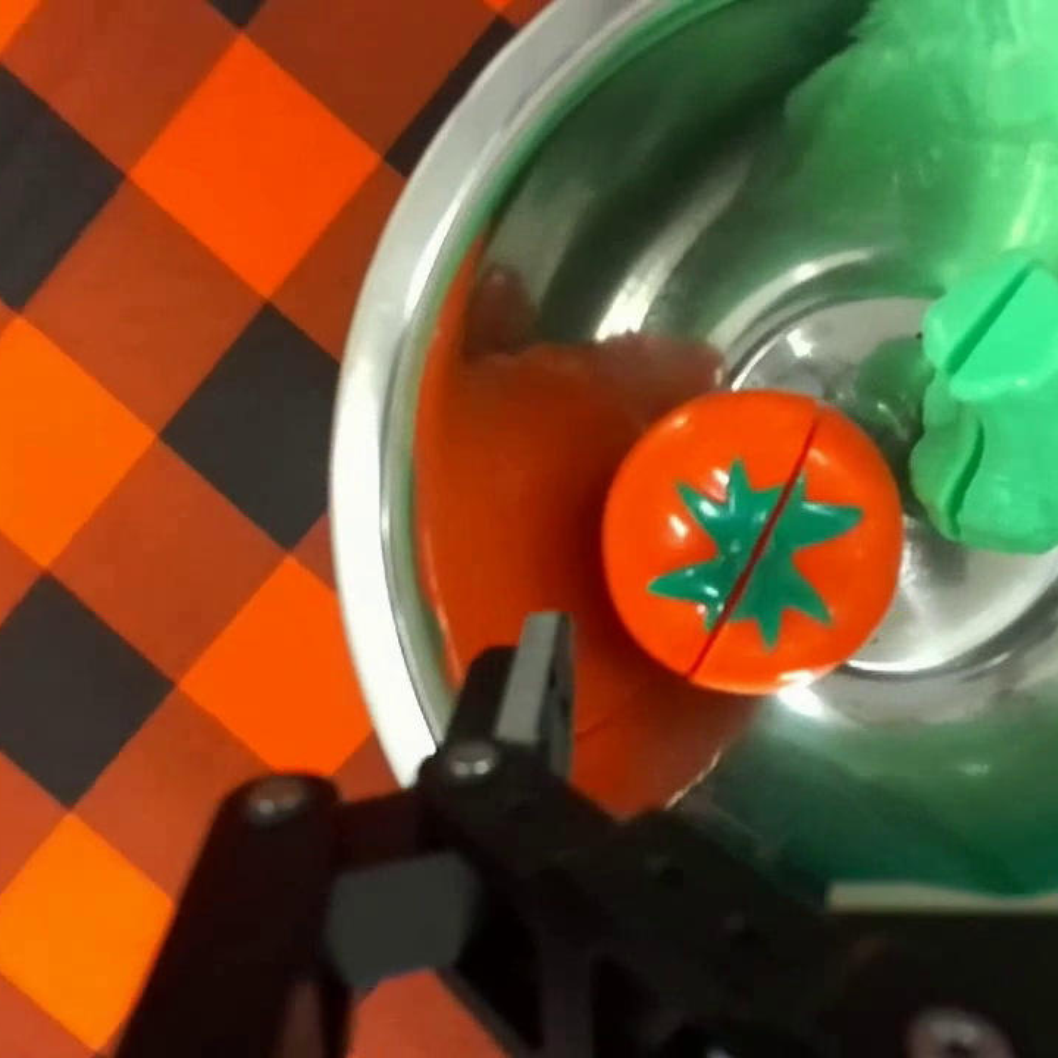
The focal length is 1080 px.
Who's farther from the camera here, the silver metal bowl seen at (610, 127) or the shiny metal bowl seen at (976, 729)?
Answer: shiny metal bowl
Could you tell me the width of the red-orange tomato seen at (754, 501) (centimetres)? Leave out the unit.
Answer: 5.8
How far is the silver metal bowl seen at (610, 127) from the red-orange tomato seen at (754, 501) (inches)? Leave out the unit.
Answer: 2.8
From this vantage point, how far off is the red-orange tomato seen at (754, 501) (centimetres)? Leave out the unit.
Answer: 20.6
